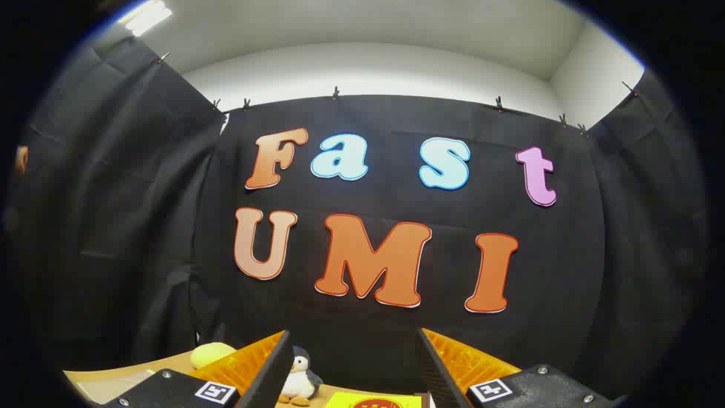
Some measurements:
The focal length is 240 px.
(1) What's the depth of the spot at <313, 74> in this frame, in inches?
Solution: 46.5 inches or so.
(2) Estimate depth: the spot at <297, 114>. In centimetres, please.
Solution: About 108.9 centimetres.
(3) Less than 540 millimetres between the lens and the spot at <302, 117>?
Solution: No.
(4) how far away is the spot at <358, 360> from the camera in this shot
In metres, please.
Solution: It's about 0.682 metres away.
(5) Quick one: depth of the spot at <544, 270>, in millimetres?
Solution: I'd estimate 670 millimetres.
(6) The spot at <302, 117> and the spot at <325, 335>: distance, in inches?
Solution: Around 42.6 inches, point to point.
